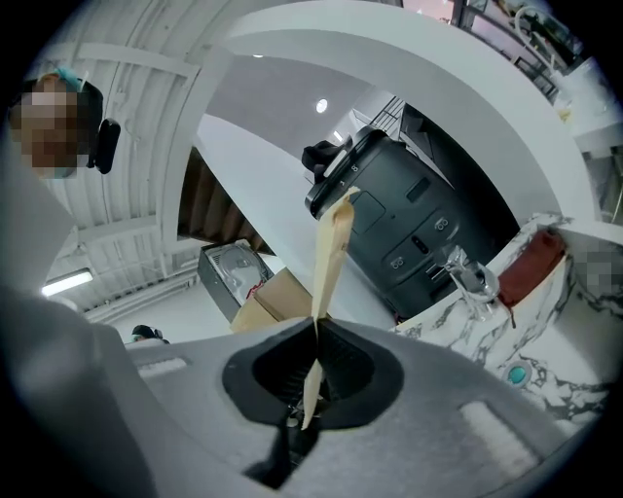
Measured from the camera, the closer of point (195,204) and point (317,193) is point (317,193).
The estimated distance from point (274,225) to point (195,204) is 1588 mm.
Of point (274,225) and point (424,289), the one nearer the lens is point (424,289).
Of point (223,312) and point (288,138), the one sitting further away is point (288,138).
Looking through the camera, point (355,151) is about 534 mm away.
